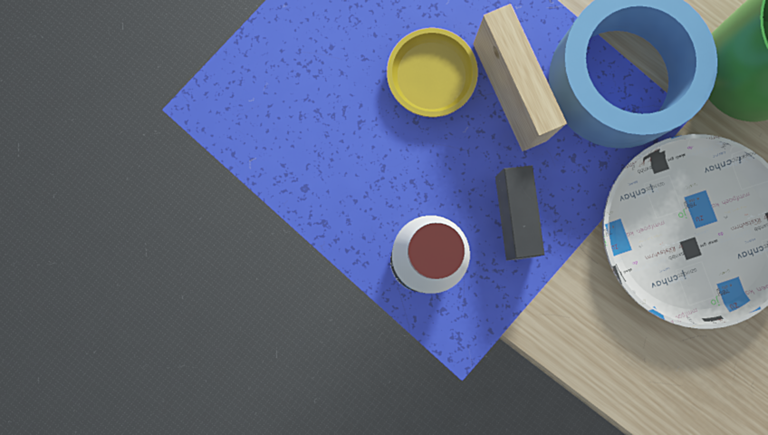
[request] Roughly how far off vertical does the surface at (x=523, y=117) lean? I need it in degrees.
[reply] 0°.
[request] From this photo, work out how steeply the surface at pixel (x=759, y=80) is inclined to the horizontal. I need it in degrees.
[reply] 88°.
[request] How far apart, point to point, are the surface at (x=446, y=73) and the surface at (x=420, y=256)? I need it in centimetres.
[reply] 20 centimetres.
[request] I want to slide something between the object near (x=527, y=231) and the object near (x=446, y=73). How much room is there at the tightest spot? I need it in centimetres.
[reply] 6 centimetres.
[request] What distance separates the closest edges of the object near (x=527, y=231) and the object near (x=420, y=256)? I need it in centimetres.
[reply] 4 centimetres.
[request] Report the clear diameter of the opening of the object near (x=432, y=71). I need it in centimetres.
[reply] 6 centimetres.
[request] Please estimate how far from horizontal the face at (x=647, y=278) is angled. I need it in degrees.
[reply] 0°.
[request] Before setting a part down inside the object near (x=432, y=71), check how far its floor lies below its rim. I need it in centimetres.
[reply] 1 centimetre.
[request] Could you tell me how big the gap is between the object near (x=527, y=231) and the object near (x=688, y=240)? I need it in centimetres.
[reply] 5 centimetres.
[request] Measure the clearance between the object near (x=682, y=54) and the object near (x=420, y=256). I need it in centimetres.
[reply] 13 centimetres.
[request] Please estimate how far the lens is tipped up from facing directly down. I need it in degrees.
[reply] 6°.
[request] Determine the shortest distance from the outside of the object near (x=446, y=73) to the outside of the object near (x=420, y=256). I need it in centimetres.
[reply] 8 centimetres.
